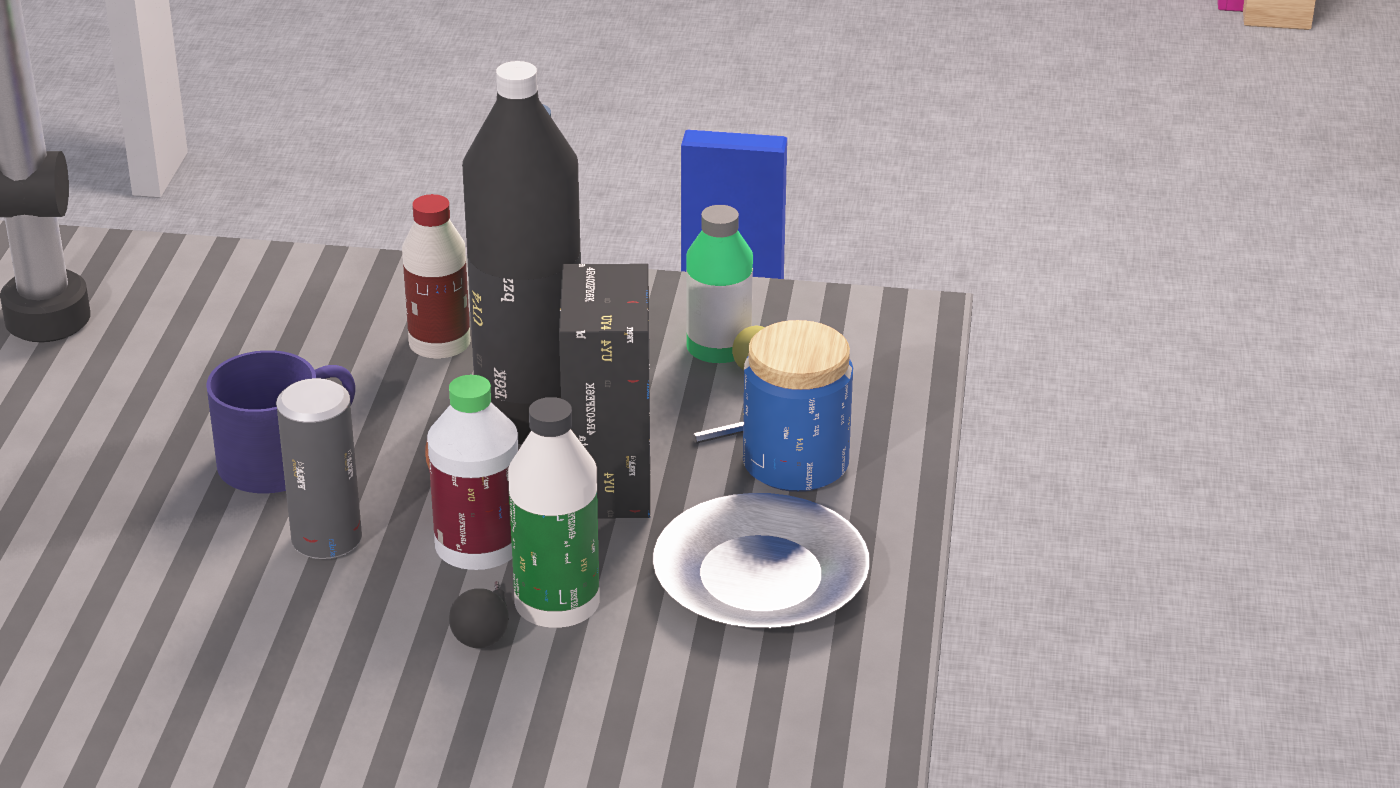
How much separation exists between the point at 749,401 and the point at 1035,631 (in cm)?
106.6

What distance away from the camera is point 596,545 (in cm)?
188.8

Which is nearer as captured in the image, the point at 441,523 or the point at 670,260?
the point at 441,523

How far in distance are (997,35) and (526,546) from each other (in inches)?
98.55

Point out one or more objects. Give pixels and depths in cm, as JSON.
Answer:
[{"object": "ball", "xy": [478, 618], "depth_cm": 185.5}]

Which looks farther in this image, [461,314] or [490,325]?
[461,314]

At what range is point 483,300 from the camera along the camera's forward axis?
202.3 centimetres

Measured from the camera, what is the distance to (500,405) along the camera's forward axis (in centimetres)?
207.2

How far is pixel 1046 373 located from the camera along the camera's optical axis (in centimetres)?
341.1

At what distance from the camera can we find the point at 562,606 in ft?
6.203

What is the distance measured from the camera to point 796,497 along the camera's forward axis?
200.1 centimetres

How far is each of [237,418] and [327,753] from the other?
320 mm

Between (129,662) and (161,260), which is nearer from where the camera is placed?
(129,662)

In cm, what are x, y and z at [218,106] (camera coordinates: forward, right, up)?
(399.6, -73.4, 43.8)

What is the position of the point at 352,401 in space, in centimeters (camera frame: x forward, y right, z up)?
(208.1, -27.6, -0.6)

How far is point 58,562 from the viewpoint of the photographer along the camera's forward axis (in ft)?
6.436

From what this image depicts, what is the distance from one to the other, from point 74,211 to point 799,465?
2.003 meters

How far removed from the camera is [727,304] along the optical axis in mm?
2150
